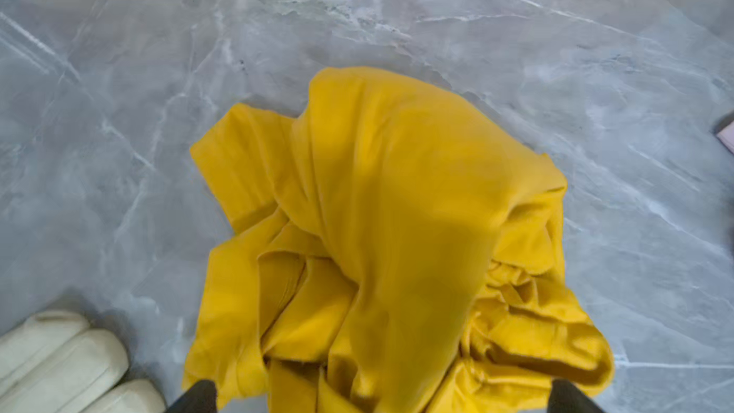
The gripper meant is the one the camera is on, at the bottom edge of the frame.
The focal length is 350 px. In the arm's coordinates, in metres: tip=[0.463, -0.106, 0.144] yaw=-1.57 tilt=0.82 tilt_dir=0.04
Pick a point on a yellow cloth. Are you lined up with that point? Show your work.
Yellow cloth: pixel (388, 307)
Going straight down, the gripper lands at: (383, 385)
Error right in the image ≈ 0.003 m
Error up in the image ≈ 0.027 m
Image right, in the arm's axes = (cos(yaw), sin(yaw)) = (cos(-1.57), sin(-1.57)) = (0.001, -1.000)
Image up, in the arm's axes = (-sin(yaw), cos(yaw)) = (1.000, 0.001)
Move = error right · image right + error up · image up = 0.003 · (0.001, -1.000) + 0.027 · (1.000, 0.001) = (0.027, -0.003) m
New position = tip + move = (0.463, -0.106) + (0.027, -0.003) = (0.490, -0.109) m
Distance to move = √(0.027² + (-0.003)²) = 0.027 m
Lined up (within 0.02 m)? 0.027 ≥ 0.02, so no
